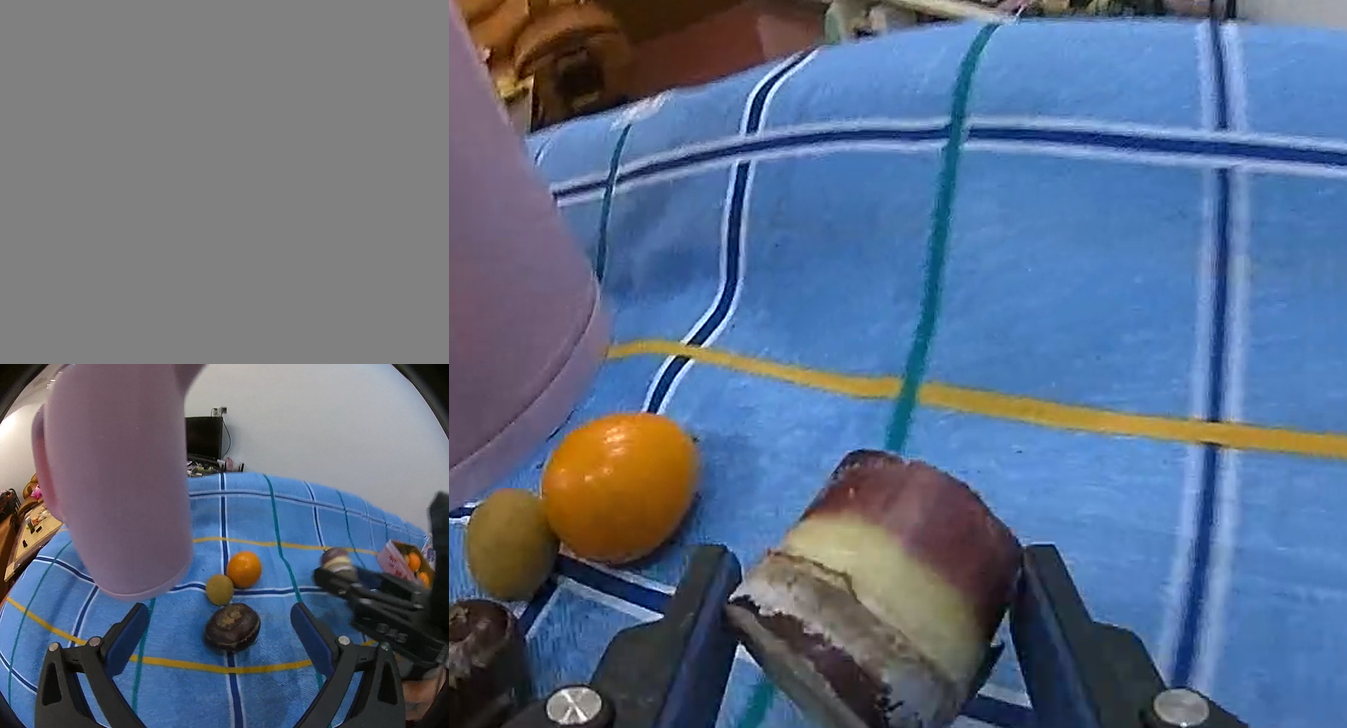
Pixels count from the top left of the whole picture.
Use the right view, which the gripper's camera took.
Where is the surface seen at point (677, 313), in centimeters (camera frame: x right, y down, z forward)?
(-7.5, -1.7, 24.5)

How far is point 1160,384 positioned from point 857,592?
0.375ft

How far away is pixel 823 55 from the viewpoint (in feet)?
0.838

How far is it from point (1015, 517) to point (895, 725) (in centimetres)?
8.1

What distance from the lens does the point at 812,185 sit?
23.2 cm

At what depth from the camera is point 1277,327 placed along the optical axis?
6.84 inches

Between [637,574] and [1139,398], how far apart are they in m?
0.133

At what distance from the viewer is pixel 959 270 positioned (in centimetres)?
20.5

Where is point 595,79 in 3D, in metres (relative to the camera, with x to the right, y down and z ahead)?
(-1.278, -1.224, 2.809)

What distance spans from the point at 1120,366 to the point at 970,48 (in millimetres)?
118

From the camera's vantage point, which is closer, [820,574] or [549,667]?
[820,574]

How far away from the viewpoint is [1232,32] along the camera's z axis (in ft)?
0.658

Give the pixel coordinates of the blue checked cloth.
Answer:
[1283, 315]

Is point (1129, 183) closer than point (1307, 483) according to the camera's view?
No

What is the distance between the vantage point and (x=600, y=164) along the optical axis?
0.964 ft

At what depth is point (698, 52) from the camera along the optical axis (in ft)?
11.138

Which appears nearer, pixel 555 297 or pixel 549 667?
pixel 549 667

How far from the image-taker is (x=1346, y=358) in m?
0.164
